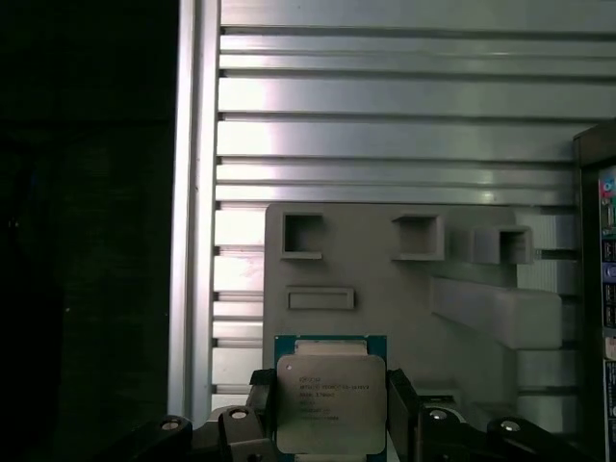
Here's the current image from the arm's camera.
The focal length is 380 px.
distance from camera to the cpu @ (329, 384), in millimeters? Close to 148 millimeters.
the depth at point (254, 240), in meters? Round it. Depth: 0.34 meters.
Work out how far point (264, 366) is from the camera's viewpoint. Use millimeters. Its depth is about 322 millimeters.
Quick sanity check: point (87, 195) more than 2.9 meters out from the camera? no
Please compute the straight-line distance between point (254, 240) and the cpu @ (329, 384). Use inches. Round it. Somewhere around 8 inches.
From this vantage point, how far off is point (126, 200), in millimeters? It's about 1168 millimeters away.
